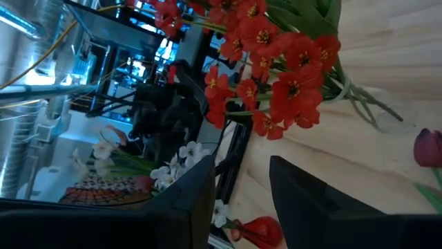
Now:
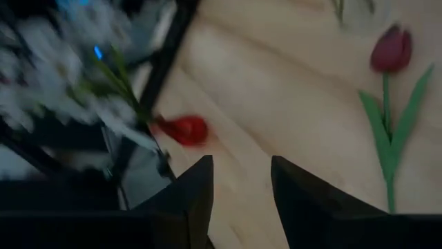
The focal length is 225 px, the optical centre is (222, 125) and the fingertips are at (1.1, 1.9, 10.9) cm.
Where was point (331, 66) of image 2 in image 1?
[380, 164]
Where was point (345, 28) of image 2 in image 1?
[383, 134]
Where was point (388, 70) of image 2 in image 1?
[433, 165]
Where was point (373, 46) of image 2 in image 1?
[413, 146]
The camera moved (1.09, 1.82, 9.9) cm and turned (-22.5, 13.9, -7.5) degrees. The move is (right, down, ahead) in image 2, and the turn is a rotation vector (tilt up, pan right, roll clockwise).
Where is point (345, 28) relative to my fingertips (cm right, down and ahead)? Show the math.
In image 1: (383, 134)
Lens distortion: small
Without the rotation = (383, 134) rotated by (22.5, -13.9, 7.5) degrees = (319, 63)
Parallax in y = 63 - 28 = 35 px
Pixels from centre = 63 - 125 = -62 px
Depth = (focal length · move down - pixels from centre · move ahead) / parallax = (225 · 1.82 - (-62) · 9.9) / 35 = (409.5 - (-613.8)) / 35 = 1023.3 / 35 = 29.2 cm
Right of the camera ≈ 16.2 cm
Down from the camera ≈ -12.7 cm
Offset = (right, down, depth) - fingertips = (16.2, -12.7, 29.2) - (1.1, 1.9, 10.9) = (15.1, -14.6, 18.3) cm
Between the fingers? no
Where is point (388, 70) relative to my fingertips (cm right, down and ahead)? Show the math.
In image 1: (433, 165)
Lens distortion: small
Without the rotation = (433, 165) rotated by (22.5, -13.9, 7.5) degrees = (346, 96)
Parallax in x = 346 - 388 = -42 px
Pixels from centre = 346 - 222 = 124 px
Depth = (focal length · move right - pixels from centre · move ahead) / parallax = (225 · 1.09 - 124 · 9.9) / (-42) = (245.25 - 1227.6) / (-42) = -982.35 / (-42) = 23.4 cm
Right of the camera ≈ 17.4 cm
Down from the camera ≈ -5.8 cm
Offset = (right, down, depth) - fingertips = (17.4, -5.8, 23.4) - (1.1, 1.9, 10.9) = (16.3, -7.7, 12.5) cm
Between the fingers? no
